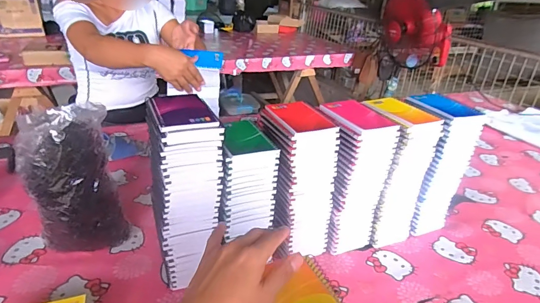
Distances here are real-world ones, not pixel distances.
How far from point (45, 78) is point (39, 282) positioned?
1.70 meters

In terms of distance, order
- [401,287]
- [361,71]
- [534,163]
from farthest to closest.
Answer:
1. [361,71]
2. [534,163]
3. [401,287]

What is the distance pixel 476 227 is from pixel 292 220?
1.585 ft

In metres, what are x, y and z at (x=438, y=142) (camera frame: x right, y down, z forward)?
(0.322, -0.017, 0.702)

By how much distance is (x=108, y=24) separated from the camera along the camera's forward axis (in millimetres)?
1206

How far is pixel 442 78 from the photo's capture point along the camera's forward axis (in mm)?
2377

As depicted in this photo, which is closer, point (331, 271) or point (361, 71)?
point (331, 271)

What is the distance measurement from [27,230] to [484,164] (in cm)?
125.6

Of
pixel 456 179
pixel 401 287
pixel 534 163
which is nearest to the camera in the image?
pixel 401 287

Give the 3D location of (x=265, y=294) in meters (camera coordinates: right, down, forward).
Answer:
(-0.005, 0.135, 0.347)

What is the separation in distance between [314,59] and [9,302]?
2.40 m

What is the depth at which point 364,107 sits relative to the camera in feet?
2.34

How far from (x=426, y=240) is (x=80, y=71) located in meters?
1.18

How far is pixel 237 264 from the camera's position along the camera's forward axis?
1.166 ft

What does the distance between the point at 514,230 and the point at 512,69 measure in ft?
4.37

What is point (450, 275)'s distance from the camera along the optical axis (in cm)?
71.3

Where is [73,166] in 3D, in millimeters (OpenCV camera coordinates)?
(-321, 24, 602)

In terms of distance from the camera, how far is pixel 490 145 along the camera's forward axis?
131.3cm

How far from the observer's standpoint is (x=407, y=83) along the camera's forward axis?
2.56m

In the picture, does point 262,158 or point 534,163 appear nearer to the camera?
point 262,158

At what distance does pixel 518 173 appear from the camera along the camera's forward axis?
112.5 centimetres

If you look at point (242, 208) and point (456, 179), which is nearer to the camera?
point (242, 208)

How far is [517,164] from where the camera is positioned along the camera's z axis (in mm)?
1180
